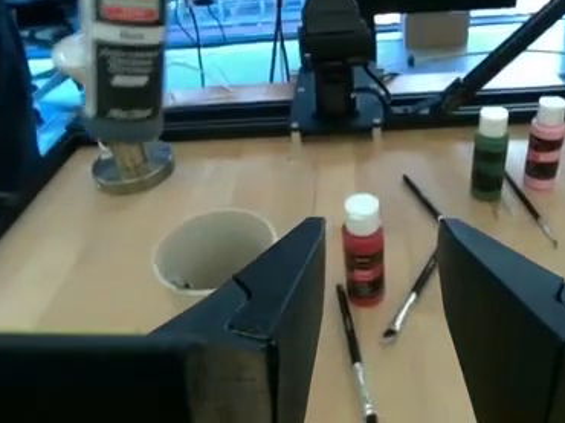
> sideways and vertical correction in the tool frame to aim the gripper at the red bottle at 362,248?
right 0.4 inches and down 5.7 inches
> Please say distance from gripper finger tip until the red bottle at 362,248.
11.0 inches
